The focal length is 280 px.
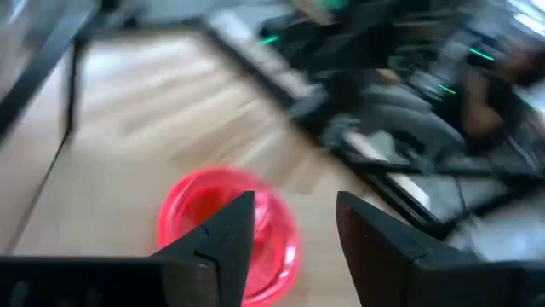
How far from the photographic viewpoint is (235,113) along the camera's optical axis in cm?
51.5

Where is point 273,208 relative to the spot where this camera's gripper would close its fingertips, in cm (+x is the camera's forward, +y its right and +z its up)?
(22.6, -1.1, -4.5)

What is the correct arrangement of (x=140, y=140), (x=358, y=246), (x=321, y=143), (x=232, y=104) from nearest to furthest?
(x=358, y=246) → (x=140, y=140) → (x=232, y=104) → (x=321, y=143)

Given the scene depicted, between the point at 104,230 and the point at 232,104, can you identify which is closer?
the point at 104,230

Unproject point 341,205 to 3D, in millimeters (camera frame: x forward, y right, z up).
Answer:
(97, 23, -18)

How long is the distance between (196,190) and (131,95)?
20.8 centimetres

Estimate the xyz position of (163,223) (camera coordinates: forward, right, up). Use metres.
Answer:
(0.253, -0.103, -0.063)

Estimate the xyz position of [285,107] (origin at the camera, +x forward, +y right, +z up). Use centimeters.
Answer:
(62.5, 2.5, 10.8)

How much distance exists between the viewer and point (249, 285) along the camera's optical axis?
272 millimetres

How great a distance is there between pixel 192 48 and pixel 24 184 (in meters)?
0.40

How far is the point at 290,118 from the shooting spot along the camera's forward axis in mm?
609

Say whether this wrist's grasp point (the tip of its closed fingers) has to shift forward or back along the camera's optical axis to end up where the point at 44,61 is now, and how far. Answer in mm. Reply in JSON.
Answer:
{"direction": "forward", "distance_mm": 68}

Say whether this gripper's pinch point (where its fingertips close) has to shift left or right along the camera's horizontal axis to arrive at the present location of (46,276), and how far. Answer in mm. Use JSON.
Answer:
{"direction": "left", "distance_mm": 38}

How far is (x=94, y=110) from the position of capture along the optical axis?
361 millimetres

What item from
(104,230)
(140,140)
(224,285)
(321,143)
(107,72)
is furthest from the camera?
(321,143)

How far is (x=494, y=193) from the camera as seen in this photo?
20.47 inches

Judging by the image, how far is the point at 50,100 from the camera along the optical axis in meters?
0.34

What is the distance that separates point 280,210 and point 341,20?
9.08 inches

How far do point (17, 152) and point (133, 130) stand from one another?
0.398 feet

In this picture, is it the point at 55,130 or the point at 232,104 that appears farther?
the point at 232,104

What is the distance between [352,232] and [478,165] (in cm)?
56.0

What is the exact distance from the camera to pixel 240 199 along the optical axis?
0.310 ft

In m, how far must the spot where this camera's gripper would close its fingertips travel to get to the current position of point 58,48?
0.20

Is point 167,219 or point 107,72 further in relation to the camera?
point 107,72

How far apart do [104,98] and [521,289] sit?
0.45 metres

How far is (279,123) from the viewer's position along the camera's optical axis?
1.884 feet

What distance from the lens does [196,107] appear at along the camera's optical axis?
46.9 cm
